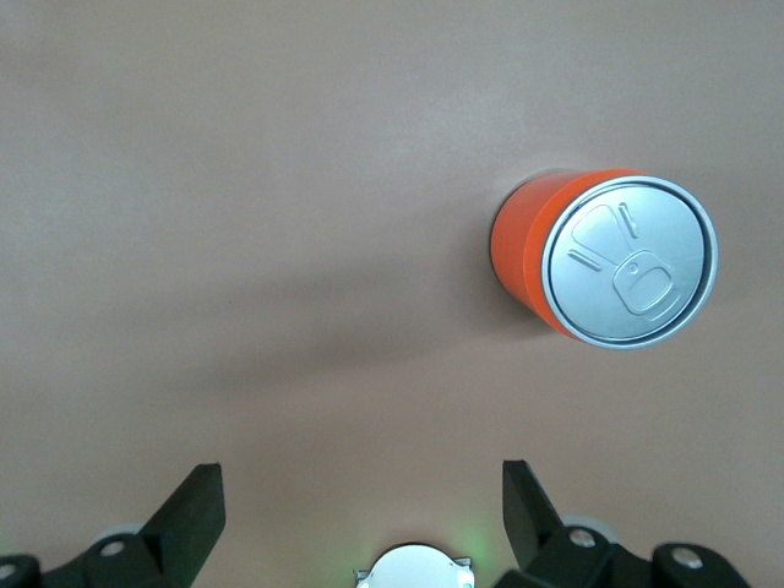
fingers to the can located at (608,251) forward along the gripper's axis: 27.6 cm
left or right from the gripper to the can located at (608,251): Right
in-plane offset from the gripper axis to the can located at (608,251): Right: 20.8 cm; up: 6.9 cm
